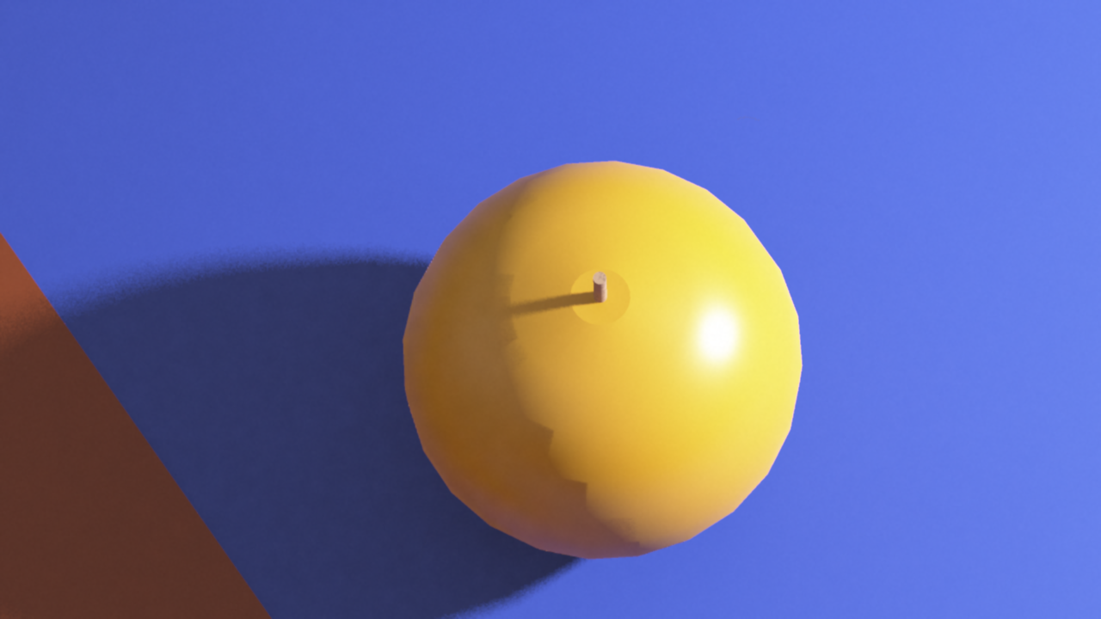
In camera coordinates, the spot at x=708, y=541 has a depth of 68.0 centimetres.
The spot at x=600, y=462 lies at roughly 62.1 centimetres from the camera.
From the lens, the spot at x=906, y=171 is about 70.8 centimetres away.
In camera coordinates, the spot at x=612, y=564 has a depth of 67.9 centimetres.
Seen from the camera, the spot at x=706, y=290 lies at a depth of 62.5 centimetres.
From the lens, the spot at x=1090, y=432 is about 68.7 centimetres away.
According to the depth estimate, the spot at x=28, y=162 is 71.4 centimetres from the camera.
